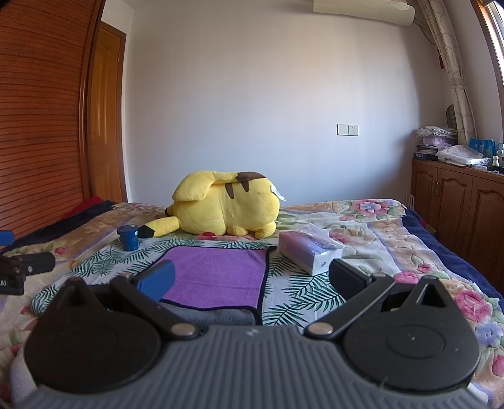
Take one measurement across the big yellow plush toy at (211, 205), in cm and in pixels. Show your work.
Actual size ≈ 21.0 cm
Opposite edges: (211, 171), (211, 232)
Apparent size = 232 - 171 = 61 px
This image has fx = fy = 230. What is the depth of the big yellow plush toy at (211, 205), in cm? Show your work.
Distance = focal length × actual size / apparent size = 230 × 21.0 / 61 = 79.2 cm
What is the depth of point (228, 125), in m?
1.691
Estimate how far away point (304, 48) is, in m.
1.463
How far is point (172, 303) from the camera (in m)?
0.372
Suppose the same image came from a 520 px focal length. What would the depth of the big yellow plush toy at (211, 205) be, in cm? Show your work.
Distance = focal length × actual size / apparent size = 520 × 21.0 / 61 = 179.0 cm
